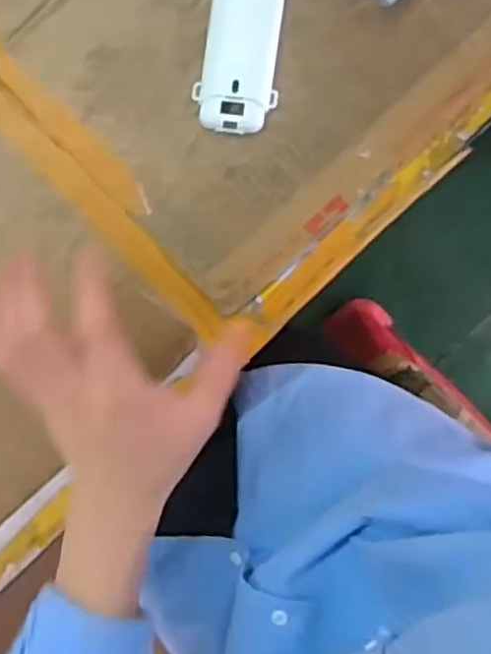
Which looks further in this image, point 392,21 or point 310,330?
point 310,330

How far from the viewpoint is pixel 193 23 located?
0.436m

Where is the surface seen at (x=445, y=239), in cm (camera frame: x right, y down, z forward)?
(31.2, -14.5, 118.7)

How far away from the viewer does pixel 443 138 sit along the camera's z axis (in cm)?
45.8

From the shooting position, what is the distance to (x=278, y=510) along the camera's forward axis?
0.538 m

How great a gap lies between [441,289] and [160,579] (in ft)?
2.604

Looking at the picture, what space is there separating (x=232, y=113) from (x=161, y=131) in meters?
0.047

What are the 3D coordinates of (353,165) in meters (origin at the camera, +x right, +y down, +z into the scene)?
(0.066, -0.103, 0.455)

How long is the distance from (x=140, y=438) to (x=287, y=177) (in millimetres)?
191

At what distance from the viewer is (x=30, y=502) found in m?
0.491

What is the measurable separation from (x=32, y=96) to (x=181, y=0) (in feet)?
0.375

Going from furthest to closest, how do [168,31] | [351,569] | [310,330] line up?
1. [310,330]
2. [351,569]
3. [168,31]

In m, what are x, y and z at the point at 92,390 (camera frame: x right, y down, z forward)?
(-0.080, 0.033, 0.362)

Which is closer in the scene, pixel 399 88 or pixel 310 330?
pixel 399 88

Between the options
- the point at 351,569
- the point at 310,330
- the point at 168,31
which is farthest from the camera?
the point at 310,330

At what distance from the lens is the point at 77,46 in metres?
0.437

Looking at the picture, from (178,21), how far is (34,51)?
3.79 inches

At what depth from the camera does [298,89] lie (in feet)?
1.460

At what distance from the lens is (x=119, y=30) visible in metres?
0.437

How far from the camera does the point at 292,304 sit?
0.477 metres

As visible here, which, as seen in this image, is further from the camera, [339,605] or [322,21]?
[339,605]

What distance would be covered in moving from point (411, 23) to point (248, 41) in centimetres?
10.0

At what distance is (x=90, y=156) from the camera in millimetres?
445
